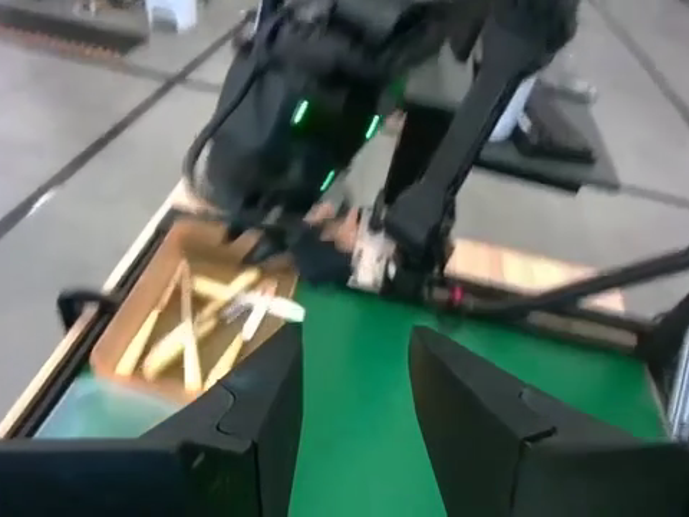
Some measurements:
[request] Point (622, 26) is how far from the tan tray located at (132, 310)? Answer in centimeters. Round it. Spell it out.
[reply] Six hundred twenty-three centimetres
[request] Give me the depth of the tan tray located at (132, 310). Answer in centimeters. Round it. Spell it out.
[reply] Fifty-four centimetres
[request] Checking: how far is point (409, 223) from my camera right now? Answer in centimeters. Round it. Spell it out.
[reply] Fifty-nine centimetres
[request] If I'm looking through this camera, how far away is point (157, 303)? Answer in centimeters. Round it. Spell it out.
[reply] Fifty-nine centimetres
